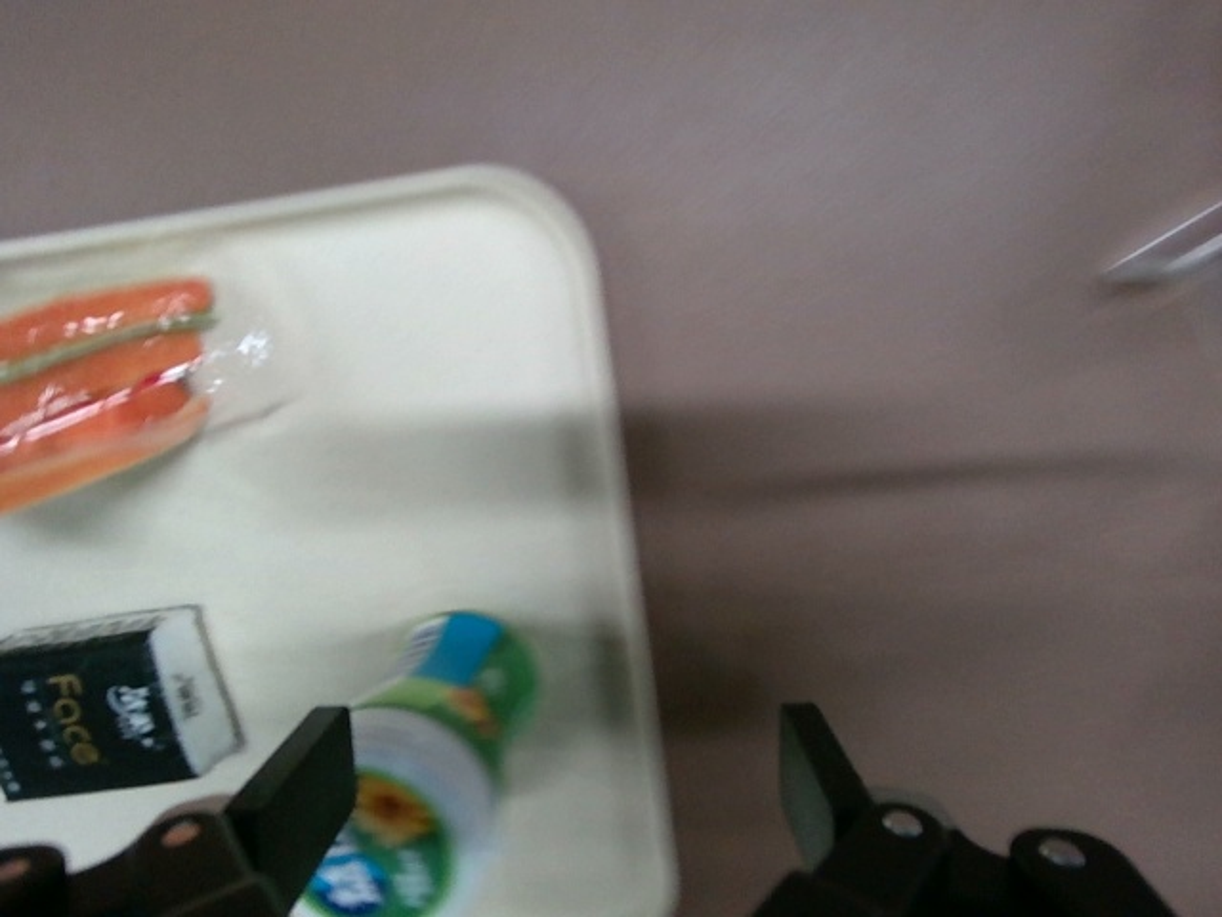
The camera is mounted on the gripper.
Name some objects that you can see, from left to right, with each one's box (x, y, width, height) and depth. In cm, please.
1. white tray: [0, 168, 674, 749], 23.5 cm
2. black soap box: [0, 606, 241, 194], 23.5 cm
3. orange carrot pack: [0, 277, 218, 235], 20.8 cm
4. shiny metal object: [1104, 201, 118, 86], 20.3 cm

